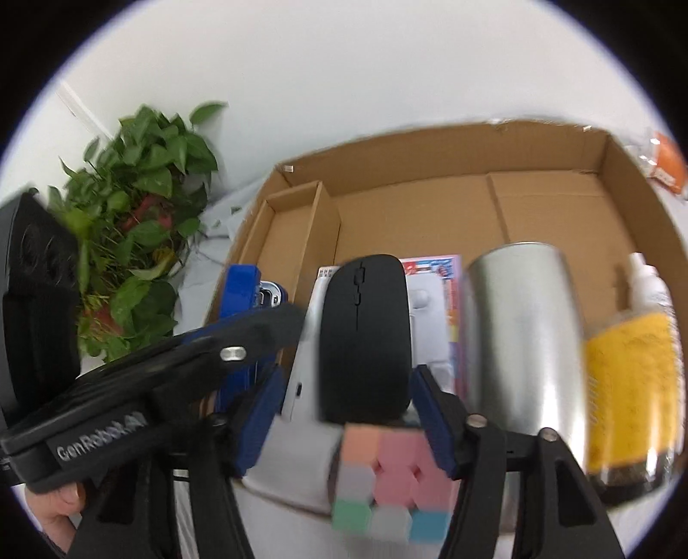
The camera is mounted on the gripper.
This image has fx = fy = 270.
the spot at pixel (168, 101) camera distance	0.304 m
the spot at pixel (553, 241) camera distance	0.186 m
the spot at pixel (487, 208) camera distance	0.231 m
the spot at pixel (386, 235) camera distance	0.267 m
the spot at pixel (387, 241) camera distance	0.263 m
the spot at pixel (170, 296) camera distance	0.367 m
